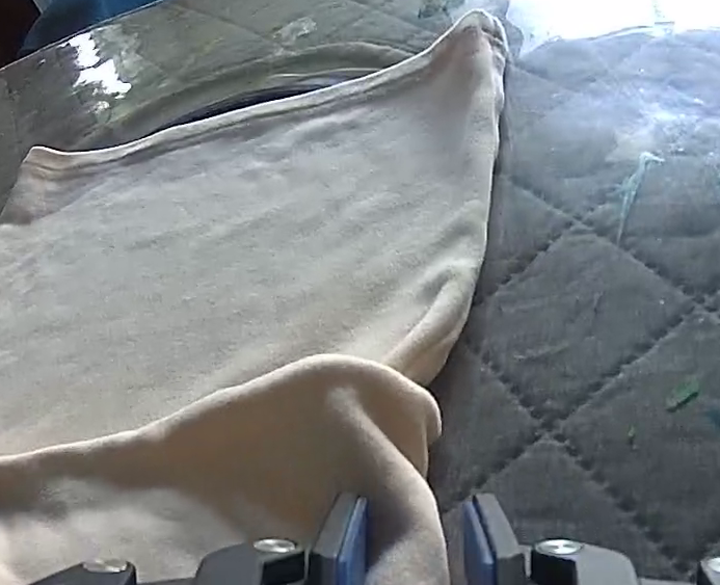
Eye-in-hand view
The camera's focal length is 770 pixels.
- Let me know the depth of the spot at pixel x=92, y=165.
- around 41.5 centimeters
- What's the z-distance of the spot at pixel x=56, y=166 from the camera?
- around 42.1 centimeters
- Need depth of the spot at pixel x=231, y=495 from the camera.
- around 18.3 centimeters
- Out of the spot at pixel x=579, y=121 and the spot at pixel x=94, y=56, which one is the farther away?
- the spot at pixel x=94, y=56
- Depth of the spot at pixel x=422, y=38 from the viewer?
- around 37.0 centimeters
